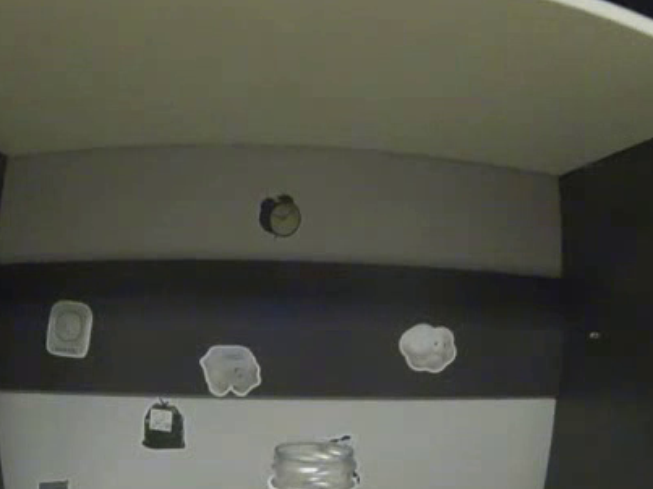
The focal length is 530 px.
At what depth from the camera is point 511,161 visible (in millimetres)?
419

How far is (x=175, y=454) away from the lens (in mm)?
354

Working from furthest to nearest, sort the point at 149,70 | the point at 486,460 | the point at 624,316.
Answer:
the point at 486,460 > the point at 624,316 > the point at 149,70

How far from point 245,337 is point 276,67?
22.3 centimetres

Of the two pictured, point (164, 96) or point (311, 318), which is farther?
point (311, 318)

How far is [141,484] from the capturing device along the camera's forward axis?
34.5 centimetres

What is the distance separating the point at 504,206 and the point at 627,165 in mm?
120

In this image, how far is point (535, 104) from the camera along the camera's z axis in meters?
0.304

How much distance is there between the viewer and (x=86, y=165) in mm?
396

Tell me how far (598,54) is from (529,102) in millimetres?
79

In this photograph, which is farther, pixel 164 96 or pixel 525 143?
pixel 525 143

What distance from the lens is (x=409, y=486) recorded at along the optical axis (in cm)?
36.9

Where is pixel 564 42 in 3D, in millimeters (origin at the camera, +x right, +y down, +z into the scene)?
(117, -124, 225)

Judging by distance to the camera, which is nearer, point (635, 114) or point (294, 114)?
point (635, 114)

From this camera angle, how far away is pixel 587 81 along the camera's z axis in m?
0.260

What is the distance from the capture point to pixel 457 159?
16.95 inches

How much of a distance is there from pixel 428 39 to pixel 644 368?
26.8cm

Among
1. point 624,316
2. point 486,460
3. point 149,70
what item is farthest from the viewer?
point 486,460

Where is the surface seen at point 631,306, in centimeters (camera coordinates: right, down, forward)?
(21.8, 3.6, 32.5)

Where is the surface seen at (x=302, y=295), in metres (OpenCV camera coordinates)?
(-0.018, 0.044, 0.393)

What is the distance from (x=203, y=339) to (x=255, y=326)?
4.1 centimetres

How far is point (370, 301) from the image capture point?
39.8 centimetres

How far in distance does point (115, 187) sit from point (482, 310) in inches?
12.44
